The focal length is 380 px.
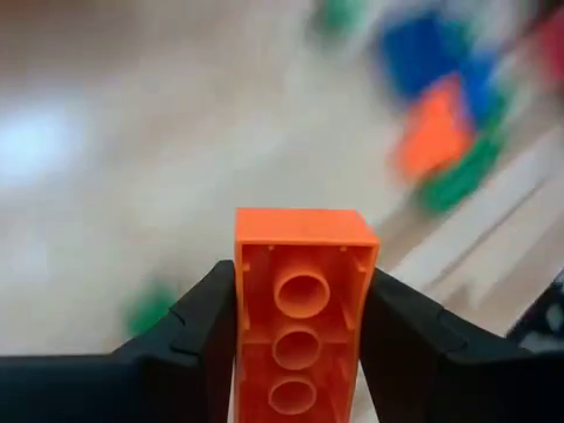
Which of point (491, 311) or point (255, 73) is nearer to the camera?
point (255, 73)

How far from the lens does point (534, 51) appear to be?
1.354 ft

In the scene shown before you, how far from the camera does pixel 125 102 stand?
235 millimetres

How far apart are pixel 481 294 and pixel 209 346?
1.241ft

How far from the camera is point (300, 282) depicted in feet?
0.293

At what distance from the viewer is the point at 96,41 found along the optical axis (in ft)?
0.748

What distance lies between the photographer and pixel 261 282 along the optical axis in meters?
0.088

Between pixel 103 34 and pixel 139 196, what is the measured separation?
0.103 metres

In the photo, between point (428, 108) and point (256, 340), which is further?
point (428, 108)

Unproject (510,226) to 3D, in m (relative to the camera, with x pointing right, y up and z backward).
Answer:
(0.229, -0.015, -0.396)

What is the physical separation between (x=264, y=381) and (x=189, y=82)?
0.214 m

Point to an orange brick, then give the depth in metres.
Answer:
[306, 317], 0.091 metres

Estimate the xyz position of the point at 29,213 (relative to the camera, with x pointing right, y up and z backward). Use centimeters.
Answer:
(-14.7, -0.1, -21.1)

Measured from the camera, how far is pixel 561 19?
39.6 cm

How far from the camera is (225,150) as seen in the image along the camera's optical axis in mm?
265

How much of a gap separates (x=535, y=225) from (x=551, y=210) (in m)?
0.031

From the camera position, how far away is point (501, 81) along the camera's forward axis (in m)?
0.391

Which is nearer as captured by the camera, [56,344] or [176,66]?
[56,344]
